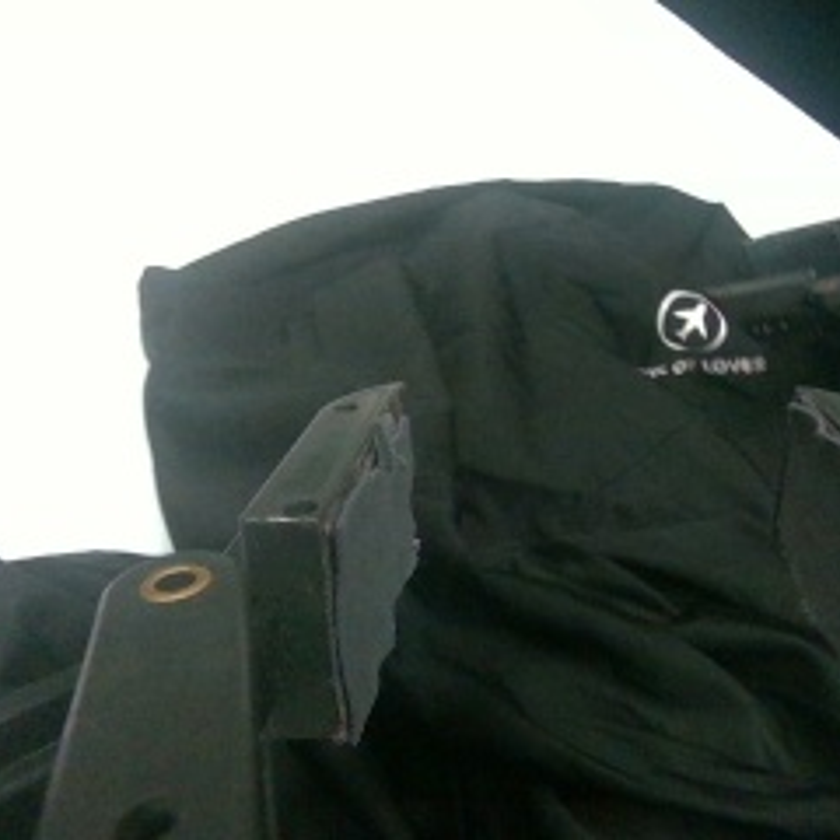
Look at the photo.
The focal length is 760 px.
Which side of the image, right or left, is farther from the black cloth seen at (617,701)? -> left
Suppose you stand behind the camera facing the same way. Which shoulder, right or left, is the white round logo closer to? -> right
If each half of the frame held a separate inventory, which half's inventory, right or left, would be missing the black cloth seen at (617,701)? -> left
